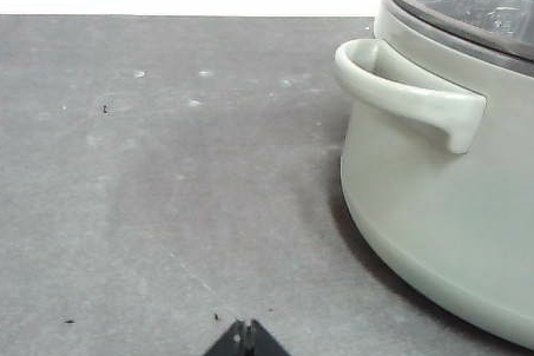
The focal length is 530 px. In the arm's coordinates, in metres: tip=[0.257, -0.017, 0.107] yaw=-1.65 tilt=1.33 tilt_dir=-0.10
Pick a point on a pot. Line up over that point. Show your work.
Pot: pixel (496, 183)
Where the gripper would land: below the image
Offset right in the image ≈ 0.098 m
Offset up in the image ≈ 0.089 m
Image right, in the arm's axes = (cos(yaw), sin(yaw)) = (cos(-1.65), sin(-1.65)) = (-0.079, -0.997)
Image up, in the arm's axes = (-sin(yaw), cos(yaw)) = (0.997, -0.079)
Move = offset right · image right + offset up · image up = 0.098 · (-0.079, -0.997) + 0.089 · (0.997, -0.079) = (0.081, -0.105) m
Goal = tip + move = (0.257, -0.017) + (0.081, -0.105) = (0.338, -0.122) m
Distance to move = √(0.081² + (-0.105)²) = 0.133 m
Lined up to begin with (within 0.02 m)? 0.133 ≥ 0.02, so no
